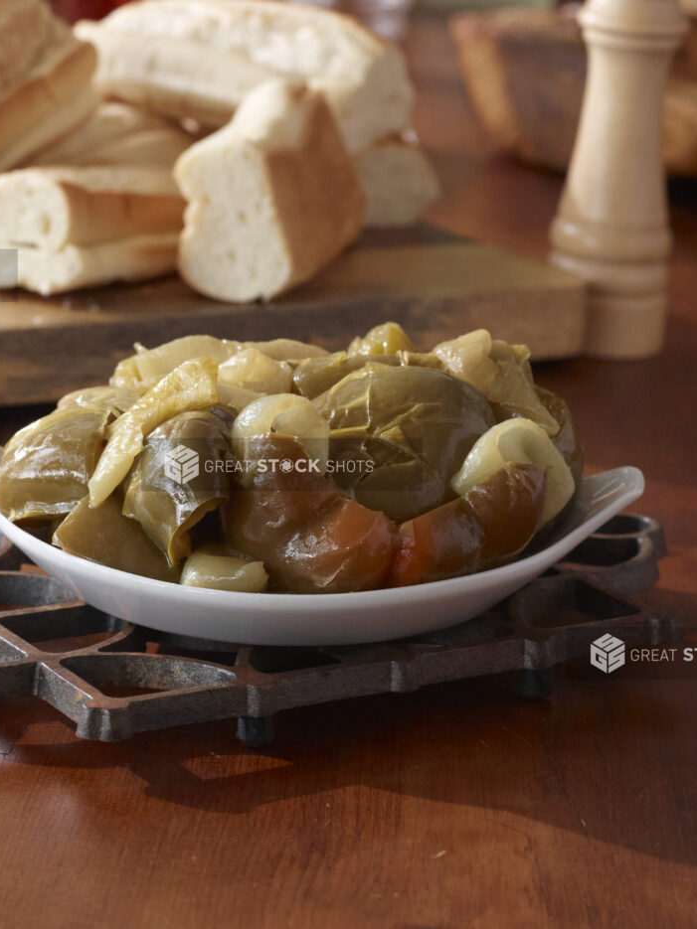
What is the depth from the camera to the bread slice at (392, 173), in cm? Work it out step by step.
Edge pixels: (397, 135), (397, 227)
True size parallel to the image plane ≈ 5.3 cm
Size in pixels = 227 - 135 = 92 px
Focal length ≈ 3110 px
Distance from the camera = focal length · true size / size in pixels = 3110 · 5.3 / 92 = 179.2 cm
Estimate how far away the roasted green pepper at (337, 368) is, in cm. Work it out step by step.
Edge pixels: (299, 394), (396, 355)
True size parallel to the image plane ≈ 4.5 cm
Size in pixels = √((396 - 299)² + (394 - 355)²) = 105 px
Distance from the camera = focal length · true size / size in pixels = 3110 · 4.5 / 105 = 133.3 cm
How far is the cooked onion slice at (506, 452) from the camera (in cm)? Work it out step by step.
Edge pixels: (474, 444), (568, 502)
True size parallel to the image plane ≈ 4.7 cm
Size in pixels = √((568 - 474)² + (502 - 444)²) = 110 px
Distance from the camera = focal length · true size / size in pixels = 3110 · 4.7 / 110 = 132.9 cm
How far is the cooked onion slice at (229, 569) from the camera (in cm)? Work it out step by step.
Edge pixels: (183, 565), (268, 576)
True size parallel to the image plane ≈ 3.4 cm
Size in pixels = √((268 - 183)² + (576 - 565)²) = 86 px
Distance from the camera = focal length · true size / size in pixels = 3110 · 3.4 / 86 = 123.0 cm
